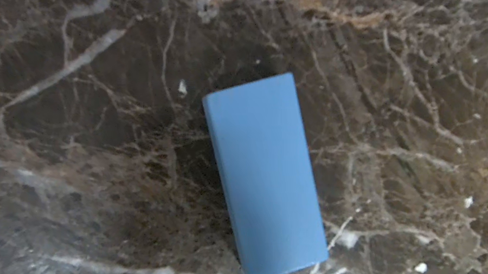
Question: Is the blue block located at <253, 113> small enough across to fit a 75mm opening? (Y/N)
Answer: Y.

Question: I'm curious how long the blue block located at <253, 113> is.
Answer: 60mm.

Question: The blue block located at <253, 113> is how far from the camera?
Answer: 115mm.

